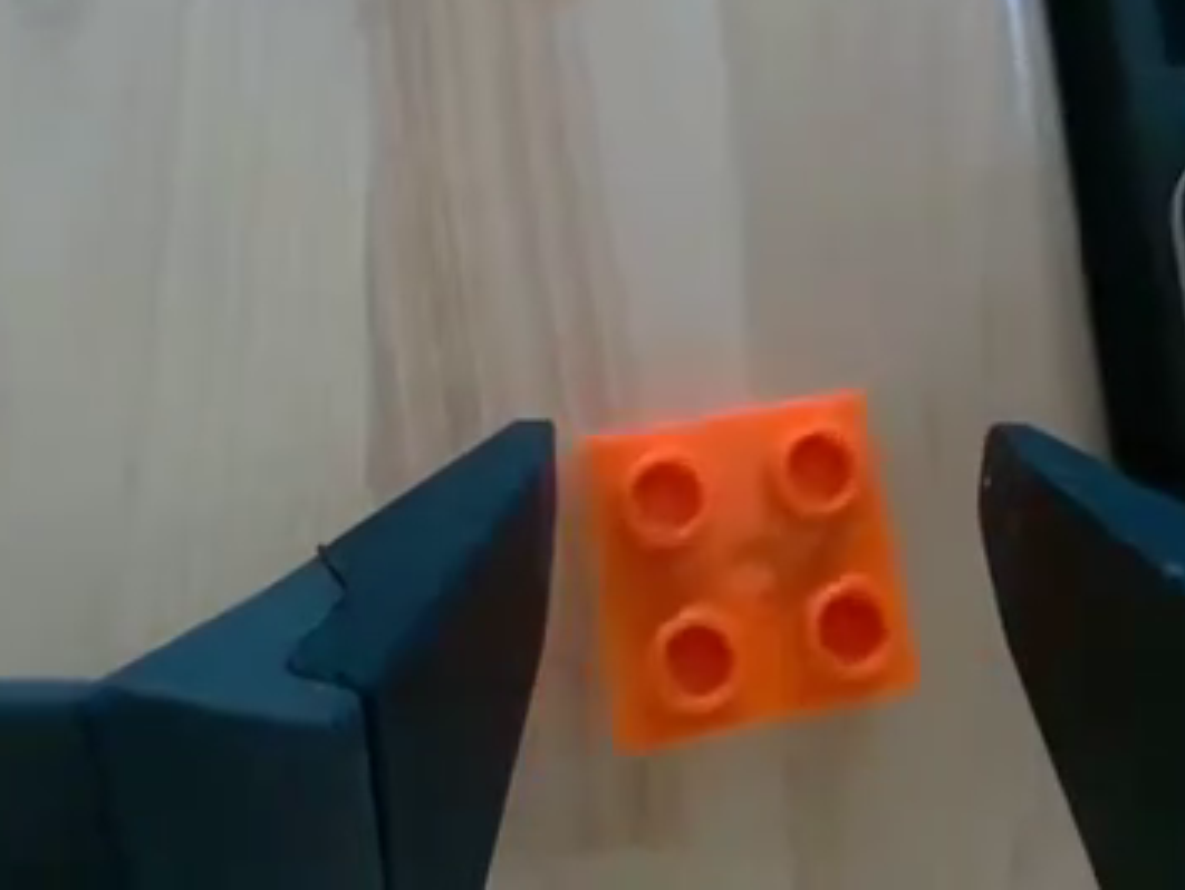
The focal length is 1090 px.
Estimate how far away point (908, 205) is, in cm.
16.2
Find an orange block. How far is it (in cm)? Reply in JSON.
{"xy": [754, 563], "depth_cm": 12.5}
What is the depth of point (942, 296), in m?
0.159
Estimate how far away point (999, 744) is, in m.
0.144
